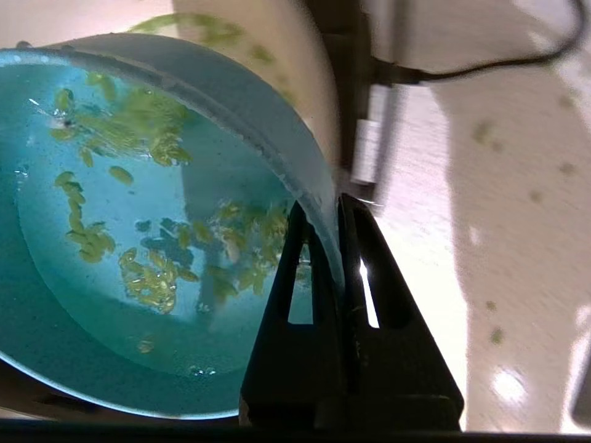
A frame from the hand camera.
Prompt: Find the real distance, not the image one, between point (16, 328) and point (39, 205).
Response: 4.8cm

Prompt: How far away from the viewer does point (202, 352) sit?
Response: 17.2cm

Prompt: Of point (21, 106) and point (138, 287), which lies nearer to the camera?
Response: point (21, 106)

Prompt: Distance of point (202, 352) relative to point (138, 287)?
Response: 4.0cm

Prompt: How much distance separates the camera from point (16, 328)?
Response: 15.0cm

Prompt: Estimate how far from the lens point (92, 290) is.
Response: 17.1cm

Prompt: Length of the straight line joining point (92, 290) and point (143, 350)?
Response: 3.5cm

